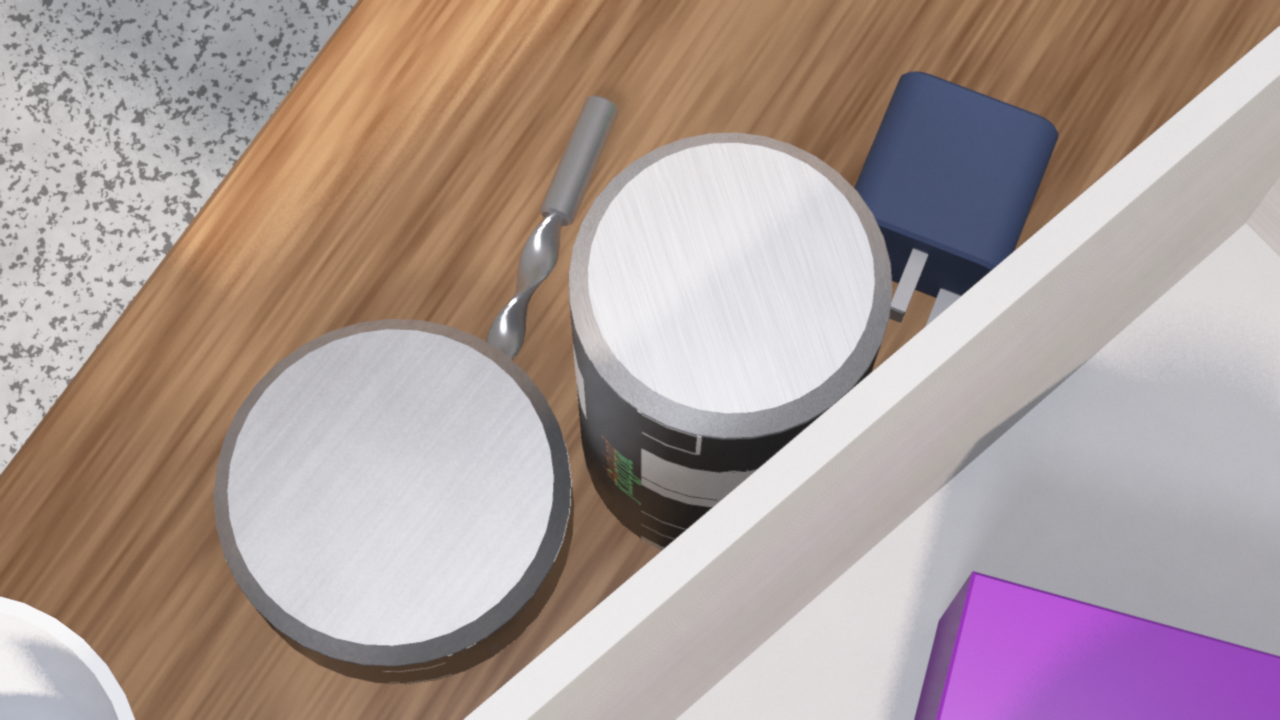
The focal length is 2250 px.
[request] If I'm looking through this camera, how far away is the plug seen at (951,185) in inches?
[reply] 21.8 in
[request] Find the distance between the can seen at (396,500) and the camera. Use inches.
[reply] 20.8 in
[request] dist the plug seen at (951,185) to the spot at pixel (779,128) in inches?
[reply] 2.4 in
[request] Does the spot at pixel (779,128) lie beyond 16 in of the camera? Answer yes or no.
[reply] yes
